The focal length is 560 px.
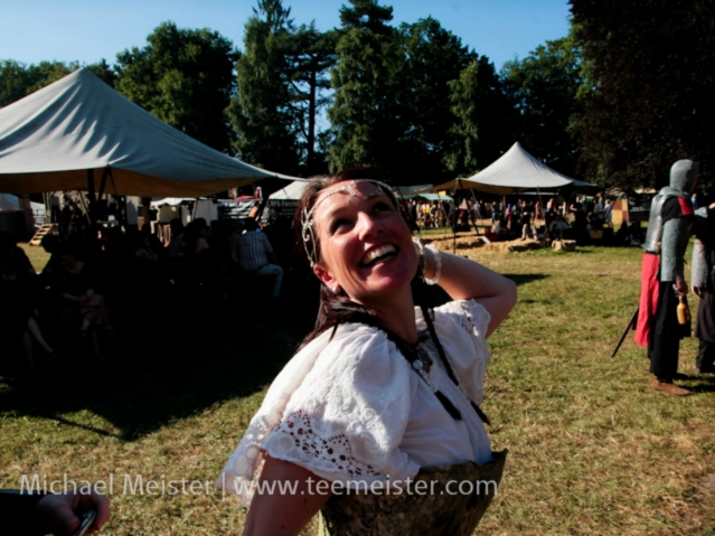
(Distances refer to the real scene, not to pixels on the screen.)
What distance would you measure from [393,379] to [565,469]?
2735mm

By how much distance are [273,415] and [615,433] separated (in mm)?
3497

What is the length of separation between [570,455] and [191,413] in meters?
2.89

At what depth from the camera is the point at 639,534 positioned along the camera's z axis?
2.82m

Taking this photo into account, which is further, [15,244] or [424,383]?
[15,244]

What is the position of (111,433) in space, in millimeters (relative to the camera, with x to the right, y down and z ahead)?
(-1835, 1236, 4231)

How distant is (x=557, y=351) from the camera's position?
19.6 feet

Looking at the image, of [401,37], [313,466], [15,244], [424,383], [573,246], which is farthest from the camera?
[401,37]

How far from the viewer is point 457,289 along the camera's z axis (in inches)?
72.0

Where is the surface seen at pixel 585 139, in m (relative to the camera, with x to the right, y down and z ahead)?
(9.03, -5.09, 21.92)

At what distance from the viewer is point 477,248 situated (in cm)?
1719

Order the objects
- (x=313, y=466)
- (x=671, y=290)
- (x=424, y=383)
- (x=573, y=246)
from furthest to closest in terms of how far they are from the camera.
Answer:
(x=573, y=246), (x=671, y=290), (x=424, y=383), (x=313, y=466)

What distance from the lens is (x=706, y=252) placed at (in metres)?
4.77

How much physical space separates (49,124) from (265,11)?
43867 millimetres

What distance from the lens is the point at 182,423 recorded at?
14.3 feet

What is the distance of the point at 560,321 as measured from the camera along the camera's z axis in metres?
7.33

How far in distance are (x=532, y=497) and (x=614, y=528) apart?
17.9 inches

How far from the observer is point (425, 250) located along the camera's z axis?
172cm

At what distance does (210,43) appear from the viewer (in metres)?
47.0

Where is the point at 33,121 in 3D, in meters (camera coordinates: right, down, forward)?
(-3.86, -1.75, 6.78)

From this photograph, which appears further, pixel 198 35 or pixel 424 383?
pixel 198 35

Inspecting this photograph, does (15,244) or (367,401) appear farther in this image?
(15,244)

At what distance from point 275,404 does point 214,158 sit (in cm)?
729
